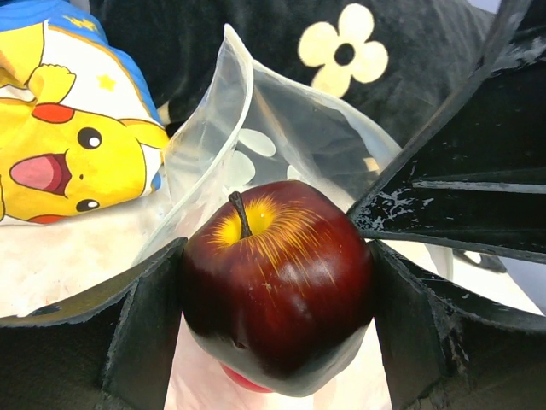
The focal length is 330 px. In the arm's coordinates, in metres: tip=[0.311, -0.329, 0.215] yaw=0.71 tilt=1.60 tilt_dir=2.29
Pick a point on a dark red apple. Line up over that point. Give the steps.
Dark red apple: pixel (277, 268)
Where the gripper would land: (279, 248)
Gap right in the image ≈ -0.014 m
Gap up in the image ≈ -0.032 m
Image right, in the arm's axes = (cos(yaw), sin(yaw)) = (cos(0.71), sin(0.71)) = (0.758, 0.652)
Image up, in the arm's axes = (-sin(yaw), cos(yaw)) = (-0.652, 0.758)
Move = gap right * image right + gap up * image up = -0.014 * (0.758, 0.652) + (-0.032) * (-0.652, 0.758) = (0.010, -0.033) m
Goal = tip + move = (0.311, -0.329) + (0.010, -0.033) = (0.321, -0.362) m
Length of the move = sqrt(0.010^2 + (-0.033)^2) = 0.034 m
Lined up already (within 0.02 m)? 0.034 >= 0.02, so no
